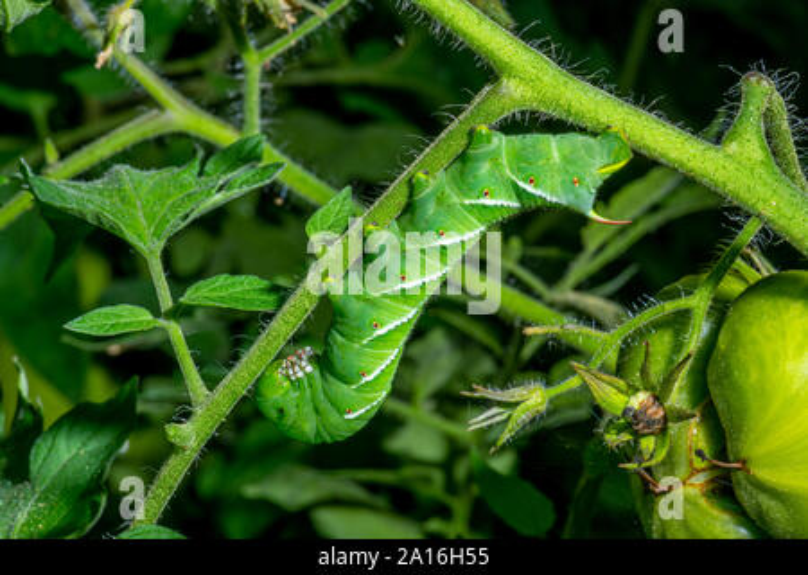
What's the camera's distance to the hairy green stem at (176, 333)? Approx. 222 mm.
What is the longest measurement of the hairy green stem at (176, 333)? Approx. 24 mm.
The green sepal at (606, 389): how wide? Approx. 4 mm.
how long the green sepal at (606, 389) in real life Approx. 10 mm.
